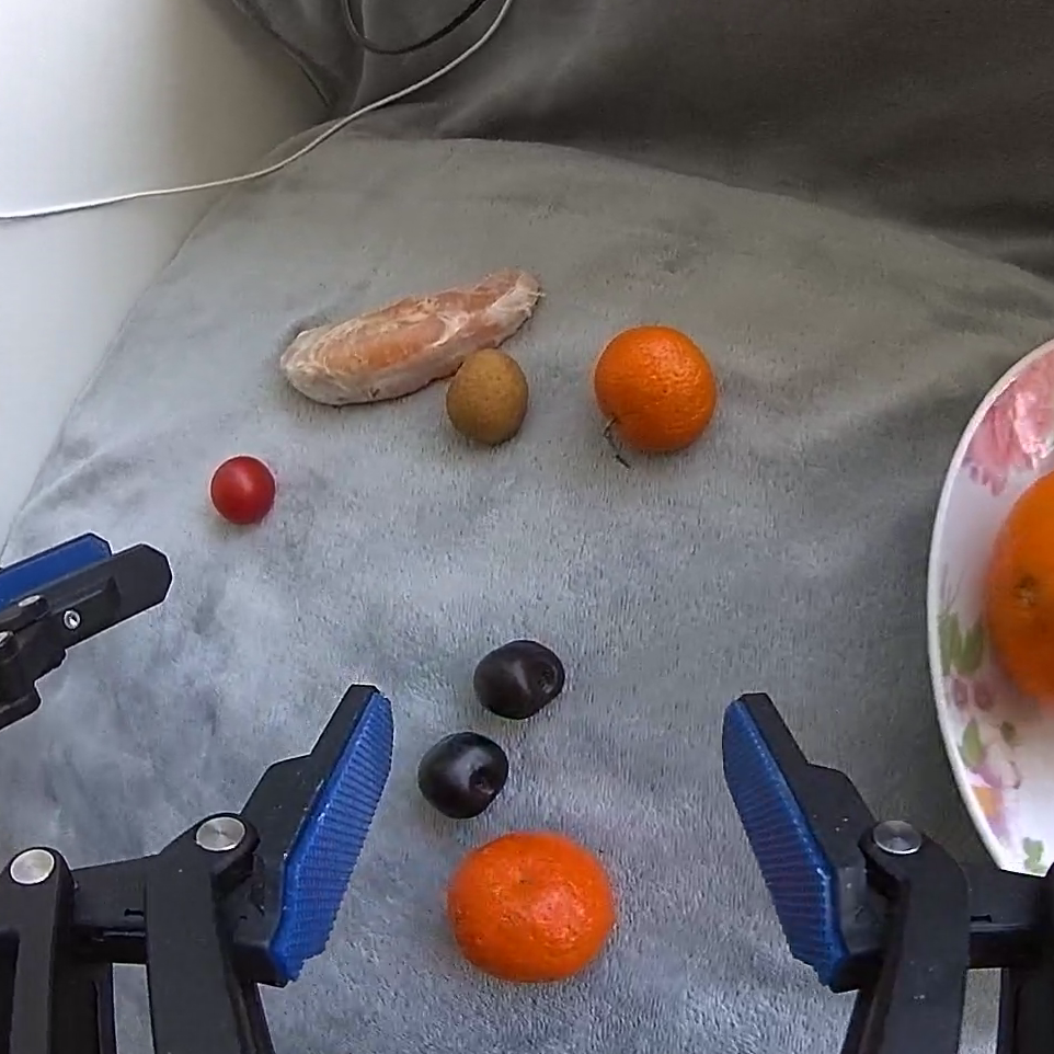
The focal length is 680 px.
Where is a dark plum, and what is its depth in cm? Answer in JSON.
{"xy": [519, 677], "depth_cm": 17.3}
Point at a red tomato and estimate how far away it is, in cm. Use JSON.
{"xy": [245, 489], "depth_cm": 22.8}
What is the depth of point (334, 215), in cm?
29.4
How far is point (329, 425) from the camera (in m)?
0.25
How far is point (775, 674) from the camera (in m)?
0.17
